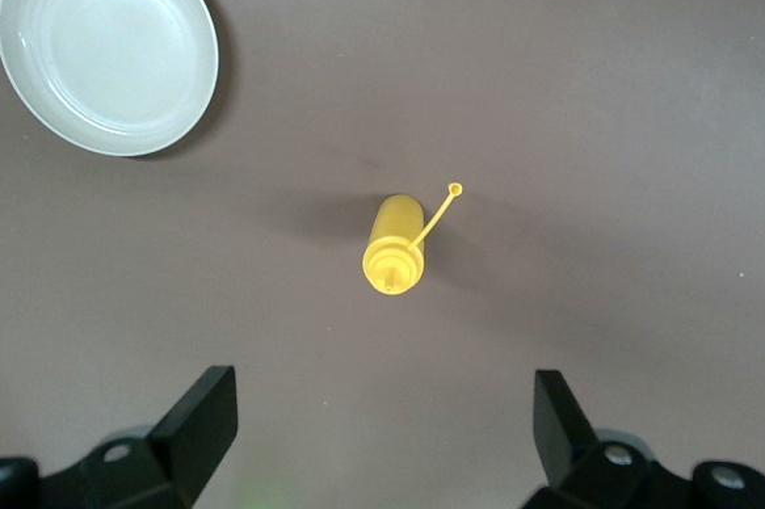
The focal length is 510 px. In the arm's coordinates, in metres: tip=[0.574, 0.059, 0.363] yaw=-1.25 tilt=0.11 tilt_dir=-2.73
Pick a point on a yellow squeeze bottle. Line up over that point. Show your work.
Yellow squeeze bottle: pixel (391, 263)
Where the gripper would land: (405, 175)
Gap right in the picture ~ -0.010 m
Gap up in the picture ~ -0.039 m
Picture right, in the arm's axes = (cos(yaw), sin(yaw)) = (cos(-1.25), sin(-1.25)) = (0.315, -0.949)
Picture up, in the arm's axes = (-sin(yaw), cos(yaw)) = (0.949, 0.315)
Move = gap right * picture right + gap up * picture up = -0.010 * (0.315, -0.949) + (-0.039) * (0.949, 0.315) = (-0.040, -0.003) m
Target = tip + move = (0.574, 0.059) + (-0.040, -0.003) = (0.534, 0.056) m
Distance to move = sqrt((-0.040)**2 + (-0.003)**2) = 0.040 m
Lined up before the move (within 0.02 m)? 0.040 >= 0.02, so no
